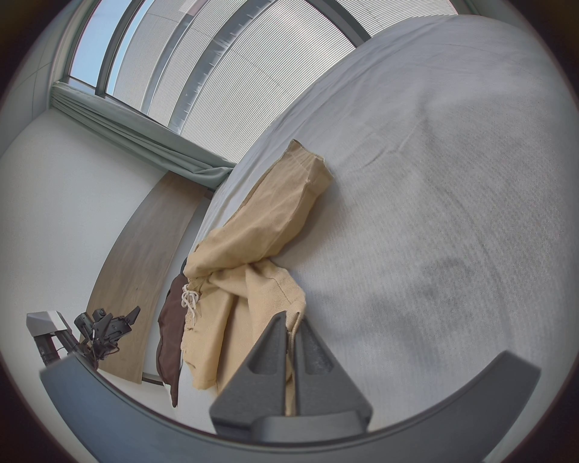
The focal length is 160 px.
more remote of the surface at (187,317) and the surface at (359,353): the surface at (187,317)
far object the surface at (324,143) vs the surface at (198,99): the surface at (198,99)
straight-line distance the surface at (243,118) to the surface at (197,350): 50 in
camera range gap the surface at (243,118) over the surface at (197,350): 30 in
the surface at (336,248) depth from viewpoint: 5 in
3D dist the surface at (187,317) to the surface at (198,99): 52 in
